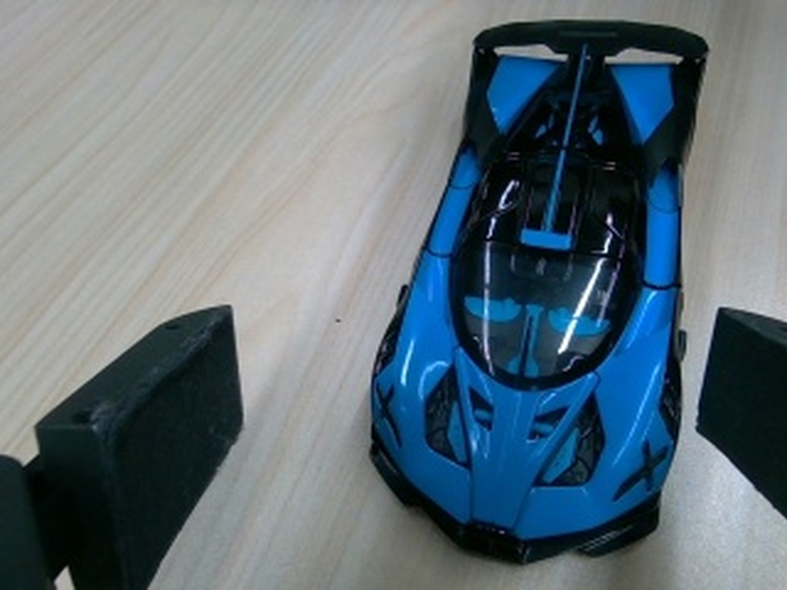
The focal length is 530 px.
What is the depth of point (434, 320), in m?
0.127
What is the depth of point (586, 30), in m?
0.160
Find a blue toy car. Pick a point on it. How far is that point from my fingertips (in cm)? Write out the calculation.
Where the fingertips would meet: at (471, 325), depth ≈ 11.2 cm
Blue toy car: at (525, 374), depth ≈ 11.6 cm
Ahead = object depth - fingertip depth = 11.6 - 11.2 = 0.4 cm
Right of the fingertips ≈ 1.2 cm
Down from the fingertips ≈ 1.1 cm
Total distance = √(ahead² + right² + down²) = √(0.4² + 1.2² + 1.1²) = 1.7 cm
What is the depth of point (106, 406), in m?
0.062
